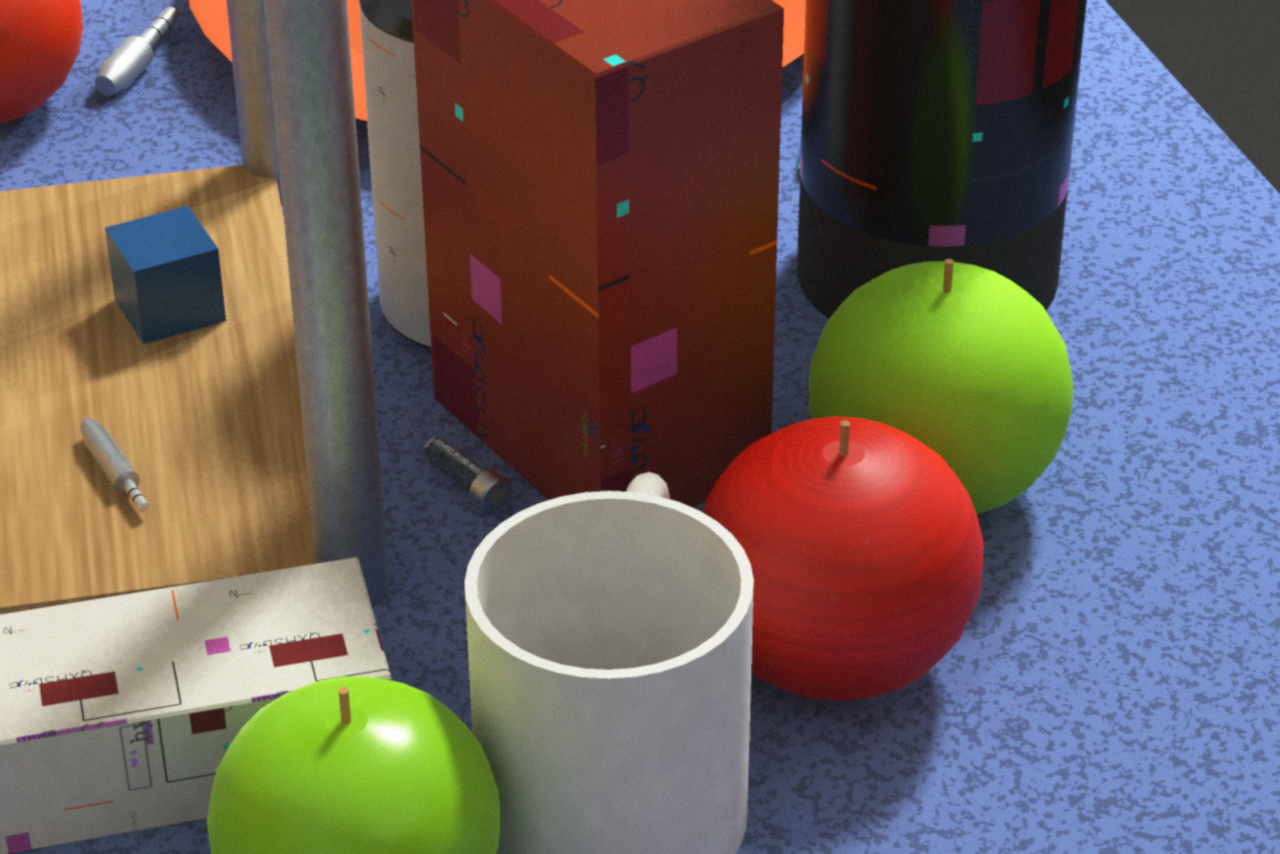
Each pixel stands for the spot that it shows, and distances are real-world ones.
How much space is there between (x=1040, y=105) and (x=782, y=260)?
122 millimetres

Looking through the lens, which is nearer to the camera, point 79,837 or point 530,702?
point 530,702

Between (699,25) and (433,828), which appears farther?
(699,25)

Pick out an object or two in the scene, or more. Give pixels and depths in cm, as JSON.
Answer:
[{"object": "plug", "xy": [112, 461], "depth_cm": 88.5}, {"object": "box", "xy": [602, 232], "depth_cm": 81.2}]

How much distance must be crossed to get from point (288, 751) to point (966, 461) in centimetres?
23.3

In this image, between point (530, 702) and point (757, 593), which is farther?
point (757, 593)

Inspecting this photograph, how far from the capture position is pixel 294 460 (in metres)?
0.898

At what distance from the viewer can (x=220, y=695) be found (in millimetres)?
771

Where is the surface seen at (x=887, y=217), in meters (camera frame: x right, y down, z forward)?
(0.078, -0.066, 0.935)

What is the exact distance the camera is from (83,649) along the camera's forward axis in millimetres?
785

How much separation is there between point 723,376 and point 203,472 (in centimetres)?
16.1

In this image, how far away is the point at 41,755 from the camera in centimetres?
76.3

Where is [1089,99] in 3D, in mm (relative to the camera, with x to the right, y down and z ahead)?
(165, -120, 1085)

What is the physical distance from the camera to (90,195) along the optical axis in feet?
3.334

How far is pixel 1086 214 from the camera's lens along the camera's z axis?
3.359 feet

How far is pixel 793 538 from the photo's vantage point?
2.569ft

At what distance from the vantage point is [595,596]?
0.790 metres

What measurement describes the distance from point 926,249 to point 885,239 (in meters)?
0.013
